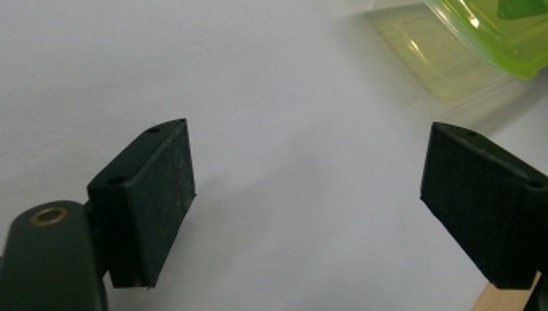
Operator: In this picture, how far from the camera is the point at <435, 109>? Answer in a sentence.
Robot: Looking through the camera, the point at <435, 109> is about 8.3 inches away.
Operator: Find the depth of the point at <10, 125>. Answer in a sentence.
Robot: Relative to the camera, the point at <10, 125> sits at a depth of 4.4 inches.
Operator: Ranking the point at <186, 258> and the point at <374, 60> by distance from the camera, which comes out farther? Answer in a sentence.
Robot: From the camera's viewpoint, the farther of the point at <186, 258> and the point at <374, 60> is the point at <374, 60>.
